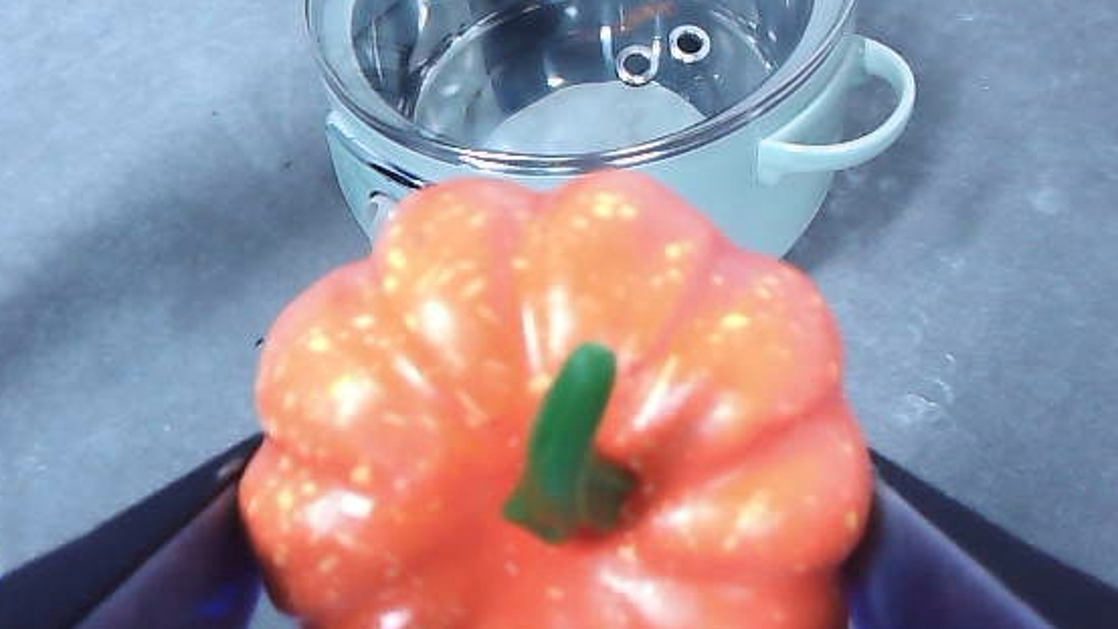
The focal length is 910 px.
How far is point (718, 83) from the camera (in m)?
0.501
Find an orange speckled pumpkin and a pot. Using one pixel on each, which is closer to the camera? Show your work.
Orange speckled pumpkin: pixel (698, 409), depth ≈ 9.2 cm
Pot: pixel (759, 205), depth ≈ 38.0 cm
Depths: 9.2 < 38.0
Closer: orange speckled pumpkin
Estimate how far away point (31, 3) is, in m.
0.656
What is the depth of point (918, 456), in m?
0.397
